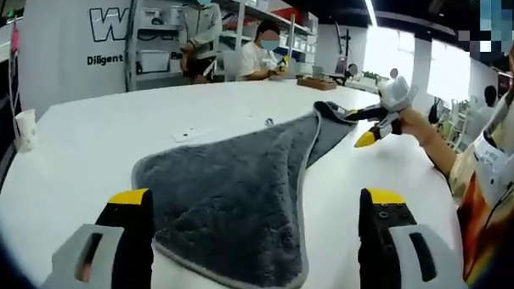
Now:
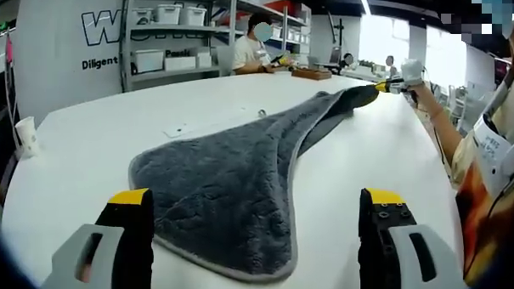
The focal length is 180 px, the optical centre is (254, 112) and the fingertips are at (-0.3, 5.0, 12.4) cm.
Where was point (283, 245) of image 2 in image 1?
[294, 258]
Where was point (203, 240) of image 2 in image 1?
[212, 252]
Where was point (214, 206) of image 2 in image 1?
[223, 218]
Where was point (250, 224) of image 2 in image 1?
[261, 238]
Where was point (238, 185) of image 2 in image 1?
[248, 197]
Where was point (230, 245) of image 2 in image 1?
[240, 258]
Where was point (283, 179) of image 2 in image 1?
[293, 191]
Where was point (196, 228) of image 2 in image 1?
[205, 240]
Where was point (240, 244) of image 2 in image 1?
[250, 257]
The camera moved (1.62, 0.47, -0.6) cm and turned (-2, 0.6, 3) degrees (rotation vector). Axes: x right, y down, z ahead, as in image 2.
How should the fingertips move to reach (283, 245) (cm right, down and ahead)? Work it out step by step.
Same point in image 1: (294, 258)
Lens distortion: too large to triangulate
Depth by eye ≈ 14.1 cm
Right of the camera ≈ 2.9 cm
Down from the camera ≈ 13.1 cm
From the fingertips = (right, down, depth) - fingertips = (2.9, 13.1, 14.1) - (-0.3, 5.0, 12.4) = (3.2, 8.1, 1.7) cm
Between the fingers? no
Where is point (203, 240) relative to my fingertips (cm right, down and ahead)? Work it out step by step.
Same point in image 1: (212, 252)
Lens distortion: too large to triangulate
Depth by eye ≈ 14.1 cm
Right of the camera ≈ -5.1 cm
Down from the camera ≈ 12.7 cm
From the fingertips = (right, down, depth) - fingertips = (-5.1, 12.7, 14.1) - (-0.3, 5.0, 12.4) = (-4.8, 7.7, 1.7) cm
Between the fingers? no
